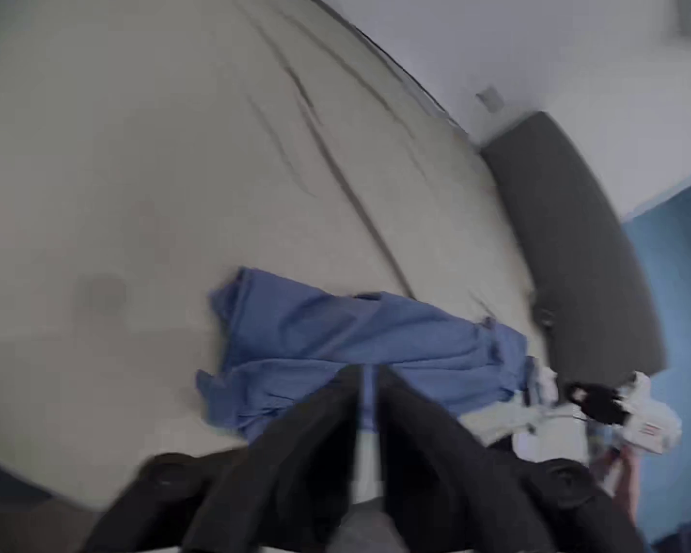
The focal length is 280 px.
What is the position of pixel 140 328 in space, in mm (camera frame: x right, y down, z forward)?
(-158, 43, 174)

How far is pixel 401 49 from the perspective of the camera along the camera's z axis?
986 mm

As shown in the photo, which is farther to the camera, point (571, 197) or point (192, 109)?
point (571, 197)

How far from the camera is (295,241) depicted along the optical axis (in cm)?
30.0

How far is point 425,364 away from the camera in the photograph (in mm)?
353

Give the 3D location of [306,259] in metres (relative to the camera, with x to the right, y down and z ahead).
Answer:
(-0.043, -0.018, 0.302)

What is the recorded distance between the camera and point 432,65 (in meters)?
1.039

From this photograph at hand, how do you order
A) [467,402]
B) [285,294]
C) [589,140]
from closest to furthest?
1. [285,294]
2. [467,402]
3. [589,140]

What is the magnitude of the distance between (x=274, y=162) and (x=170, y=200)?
0.146 meters

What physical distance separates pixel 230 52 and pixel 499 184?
1422mm

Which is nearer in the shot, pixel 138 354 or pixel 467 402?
pixel 138 354

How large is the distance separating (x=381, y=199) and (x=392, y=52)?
1.096 metres

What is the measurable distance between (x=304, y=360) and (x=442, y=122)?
1.207 metres

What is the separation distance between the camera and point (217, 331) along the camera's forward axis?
0.709 ft

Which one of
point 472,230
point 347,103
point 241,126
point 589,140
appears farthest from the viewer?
point 589,140

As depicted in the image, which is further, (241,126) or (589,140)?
(589,140)

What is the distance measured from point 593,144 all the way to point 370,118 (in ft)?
4.275

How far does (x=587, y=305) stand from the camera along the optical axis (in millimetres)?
800

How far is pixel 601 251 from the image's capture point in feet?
2.573

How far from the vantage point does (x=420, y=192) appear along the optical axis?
576mm

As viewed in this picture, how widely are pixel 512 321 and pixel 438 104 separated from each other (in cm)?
116.9

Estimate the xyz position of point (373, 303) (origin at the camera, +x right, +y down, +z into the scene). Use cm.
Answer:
(3.2, 3.2, 31.6)

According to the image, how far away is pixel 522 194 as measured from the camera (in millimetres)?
1158
